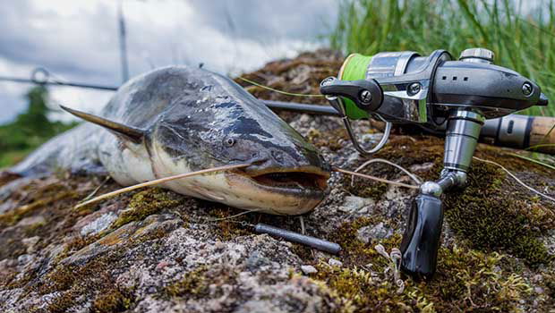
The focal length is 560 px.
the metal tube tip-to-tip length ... 2 inches
